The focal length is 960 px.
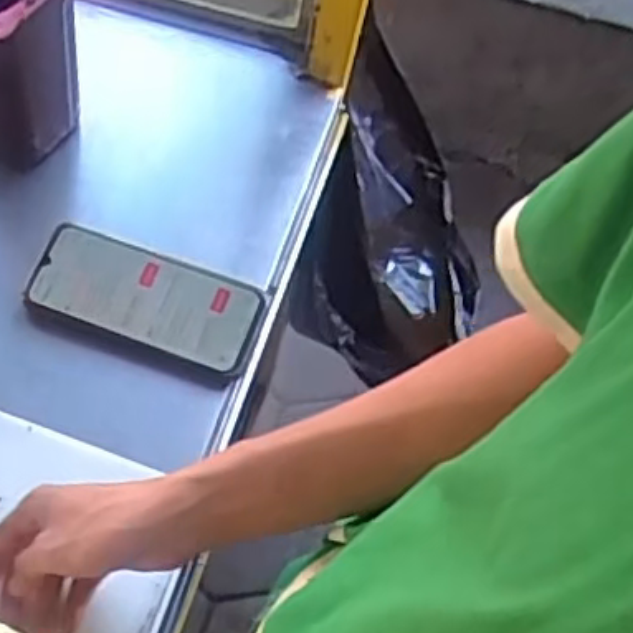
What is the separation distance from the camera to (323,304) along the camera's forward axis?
0.99 m

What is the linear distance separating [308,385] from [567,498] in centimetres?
127.6

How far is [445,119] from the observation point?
5.536ft

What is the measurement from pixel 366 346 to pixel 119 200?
335 millimetres

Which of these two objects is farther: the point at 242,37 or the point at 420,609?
the point at 242,37

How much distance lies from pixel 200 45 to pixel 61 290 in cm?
27.1

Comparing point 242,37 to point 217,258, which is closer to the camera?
point 217,258

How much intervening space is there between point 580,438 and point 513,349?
0.23m

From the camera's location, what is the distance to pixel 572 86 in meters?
1.64

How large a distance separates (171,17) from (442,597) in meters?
0.65

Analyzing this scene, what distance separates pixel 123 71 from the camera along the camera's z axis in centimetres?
81.3

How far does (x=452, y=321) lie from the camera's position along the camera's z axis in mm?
976

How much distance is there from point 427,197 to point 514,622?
74.8cm

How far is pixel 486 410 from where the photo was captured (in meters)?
0.51

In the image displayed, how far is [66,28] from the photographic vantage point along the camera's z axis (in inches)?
27.76

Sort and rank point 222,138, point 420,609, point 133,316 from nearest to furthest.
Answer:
point 420,609
point 133,316
point 222,138

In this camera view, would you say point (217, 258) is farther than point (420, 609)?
Yes

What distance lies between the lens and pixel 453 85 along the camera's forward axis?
1.62 meters

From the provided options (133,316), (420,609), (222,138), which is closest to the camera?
(420,609)

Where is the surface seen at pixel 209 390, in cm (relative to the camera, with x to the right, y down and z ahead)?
(-7.7, 5.3, 67.9)

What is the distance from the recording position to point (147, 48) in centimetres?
83.3

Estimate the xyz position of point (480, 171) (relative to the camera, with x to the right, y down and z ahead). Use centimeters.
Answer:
(26.6, -23.8, 176.2)

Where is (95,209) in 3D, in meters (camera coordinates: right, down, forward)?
(-0.170, -0.081, 0.731)
